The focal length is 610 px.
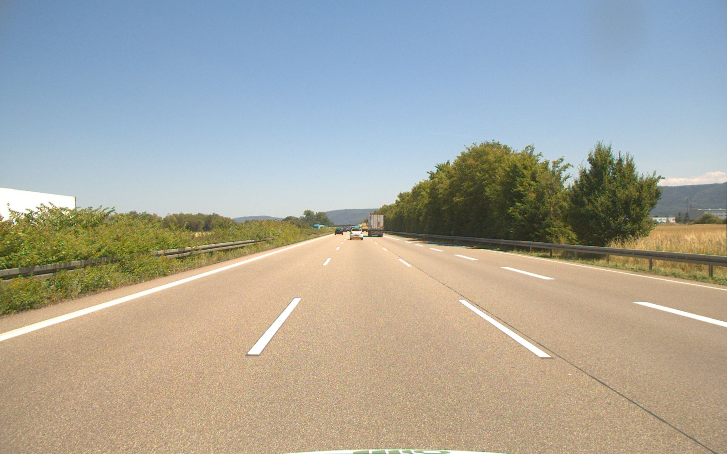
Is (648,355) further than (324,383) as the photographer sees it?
Yes

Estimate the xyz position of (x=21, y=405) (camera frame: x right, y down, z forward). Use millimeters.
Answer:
(-2998, 1494, 5262)

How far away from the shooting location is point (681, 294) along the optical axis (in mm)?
14755

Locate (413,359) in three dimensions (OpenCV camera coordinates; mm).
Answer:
(517, 1526, 7165)

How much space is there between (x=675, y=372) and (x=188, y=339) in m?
6.13

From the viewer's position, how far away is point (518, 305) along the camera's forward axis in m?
12.5

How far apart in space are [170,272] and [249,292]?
5906mm

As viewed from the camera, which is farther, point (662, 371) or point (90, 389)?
point (662, 371)

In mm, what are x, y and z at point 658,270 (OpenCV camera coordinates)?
(10453, 1633, 22125)

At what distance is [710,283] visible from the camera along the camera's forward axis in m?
17.8

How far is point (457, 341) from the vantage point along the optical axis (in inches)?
329

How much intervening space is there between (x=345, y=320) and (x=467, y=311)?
8.28 ft

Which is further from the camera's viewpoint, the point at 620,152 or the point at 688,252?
the point at 620,152

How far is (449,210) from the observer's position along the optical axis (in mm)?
75925

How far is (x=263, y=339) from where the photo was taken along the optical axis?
8353 mm

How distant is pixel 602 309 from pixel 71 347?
9.35 m

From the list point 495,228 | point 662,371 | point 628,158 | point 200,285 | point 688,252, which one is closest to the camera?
point 662,371

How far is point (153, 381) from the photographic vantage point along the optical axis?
20.0 ft

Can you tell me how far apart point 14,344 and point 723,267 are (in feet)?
73.8

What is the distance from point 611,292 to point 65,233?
13062 mm

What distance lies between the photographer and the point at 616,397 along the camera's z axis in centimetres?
576

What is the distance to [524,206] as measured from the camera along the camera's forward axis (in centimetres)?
4379

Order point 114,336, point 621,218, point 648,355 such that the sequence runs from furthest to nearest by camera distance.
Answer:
point 621,218, point 114,336, point 648,355
